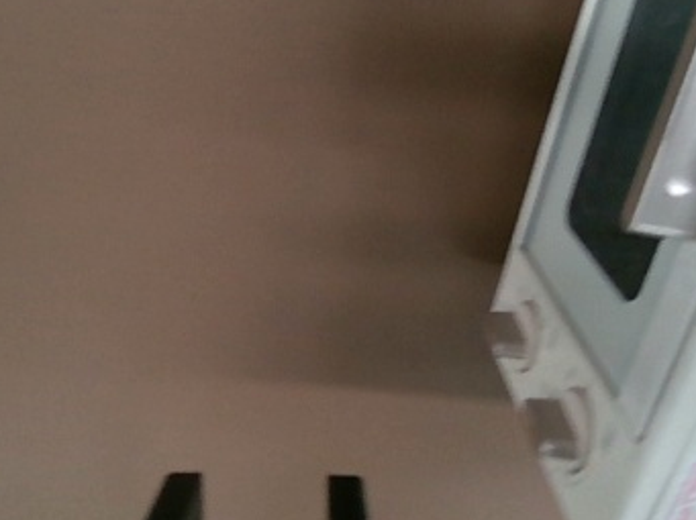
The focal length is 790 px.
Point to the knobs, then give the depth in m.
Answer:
[554, 427], 0.348 m

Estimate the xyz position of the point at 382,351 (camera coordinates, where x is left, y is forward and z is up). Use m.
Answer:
(-0.022, 0.511, -0.059)

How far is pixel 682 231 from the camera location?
0.880ft

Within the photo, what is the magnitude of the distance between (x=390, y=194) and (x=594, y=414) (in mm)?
180

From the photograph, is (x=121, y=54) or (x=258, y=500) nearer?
(x=121, y=54)

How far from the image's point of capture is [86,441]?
1.704ft

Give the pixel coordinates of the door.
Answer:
(664, 92)

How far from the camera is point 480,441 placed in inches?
21.97

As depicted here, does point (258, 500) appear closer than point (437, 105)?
No

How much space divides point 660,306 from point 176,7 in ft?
0.882

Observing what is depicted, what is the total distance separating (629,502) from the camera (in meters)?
0.303

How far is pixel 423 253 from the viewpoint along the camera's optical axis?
1.574 feet

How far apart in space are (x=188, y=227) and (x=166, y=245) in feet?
0.059

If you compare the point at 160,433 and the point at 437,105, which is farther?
the point at 160,433

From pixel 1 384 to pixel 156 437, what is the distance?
0.343 feet

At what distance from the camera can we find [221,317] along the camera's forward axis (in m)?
0.486

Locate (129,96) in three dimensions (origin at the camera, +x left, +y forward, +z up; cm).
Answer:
(11.6, 41.3, 8.7)

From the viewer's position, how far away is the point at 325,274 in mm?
479

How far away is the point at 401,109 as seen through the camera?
43.3 cm
